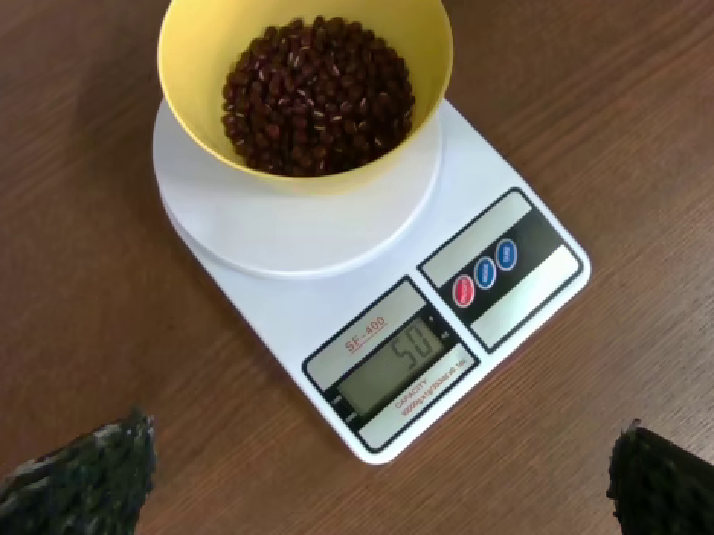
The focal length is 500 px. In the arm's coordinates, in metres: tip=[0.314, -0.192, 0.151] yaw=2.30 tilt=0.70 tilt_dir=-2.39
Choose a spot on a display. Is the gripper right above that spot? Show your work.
Display: at (388, 371)
Where the gripper would land: (394, 421)
Error right in the image ≈ -0.003 m
Error up in the image ≈ 0.024 m
Image right, in the arm's axes = (cos(yaw), sin(yaw)) = (cos(2.30), sin(2.30)) = (-0.666, 0.746)
Image up, in the arm's axes = (-sin(yaw), cos(yaw)) = (-0.746, -0.666)
Move = error right · image right + error up · image up = -0.003 · (-0.666, 0.746) + 0.024 · (-0.746, -0.666) = (-0.016, -0.018) m
New position = tip + move = (0.314, -0.192) + (-0.016, -0.018) = (0.298, -0.210) m
Distance to move = √((-0.016)² + (-0.018)²) = 0.024 m
Lined up (within 0.02 m)? 0.024 ≥ 0.02, so no
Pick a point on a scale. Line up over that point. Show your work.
Scale: at (392, 281)
Where the gripper would land: (394, 421)
Error right in the image ≈ -0.001 m
Error up in the image ≈ 0.067 m
Image right, in the arm's axes = (cos(yaw), sin(yaw)) = (cos(2.30), sin(2.30)) = (-0.666, 0.746)
Image up, in the arm's axes = (-sin(yaw), cos(yaw)) = (-0.746, -0.666)
Move = error right · image right + error up · image up = -0.001 · (-0.666, 0.746) + 0.067 · (-0.746, -0.666) = (-0.049, -0.045) m
New position = tip + move = (0.314, -0.192) + (-0.049, -0.045) = (0.265, -0.237) m
Distance to move = √((-0.049)² + (-0.045)²) = 0.067 m
Lined up to begin with (within 0.02 m)? 0.067 ≥ 0.02, so no
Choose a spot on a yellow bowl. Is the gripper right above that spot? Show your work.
Yellow bowl: at (209, 29)
Where the gripper would land: (394, 421)
Error right in the image ≈ -0.082 m
Error up in the image ≈ 0.169 m
Image right, in the arm's axes = (cos(yaw), sin(yaw)) = (cos(2.30), sin(2.30)) = (-0.666, 0.746)
Image up, in the arm's axes = (-sin(yaw), cos(yaw)) = (-0.746, -0.666)
Move = error right · image right + error up · image up = -0.082 · (-0.666, 0.746) + 0.169 · (-0.746, -0.666) = (-0.071, -0.174) m
New position = tip + move = (0.314, -0.192) + (-0.071, -0.174) = (0.243, -0.366) m
Distance to move = √((-0.071)² + (-0.174)²) = 0.188 m
Lined up (within 0.02 m)? 0.188 ≥ 0.02, so no
